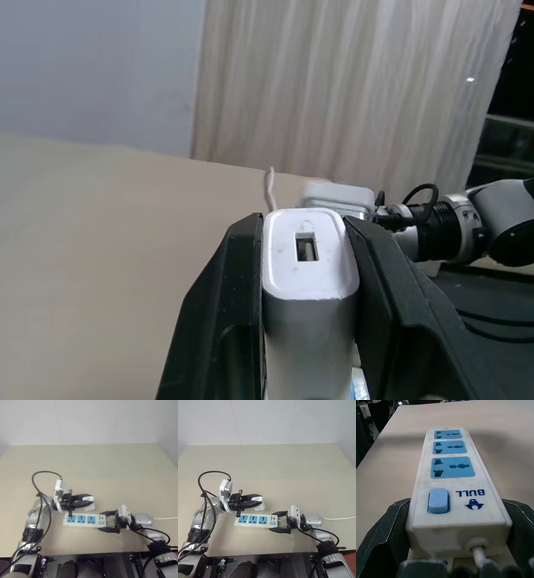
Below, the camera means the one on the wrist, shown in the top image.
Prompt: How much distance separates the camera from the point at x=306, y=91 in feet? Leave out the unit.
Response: 4.8

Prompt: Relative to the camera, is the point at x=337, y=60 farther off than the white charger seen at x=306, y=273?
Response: yes

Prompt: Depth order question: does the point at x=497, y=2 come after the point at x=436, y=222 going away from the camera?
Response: yes

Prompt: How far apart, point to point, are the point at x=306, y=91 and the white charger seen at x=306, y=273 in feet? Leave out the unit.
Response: 4.9

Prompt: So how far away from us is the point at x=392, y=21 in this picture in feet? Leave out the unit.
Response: 4.5

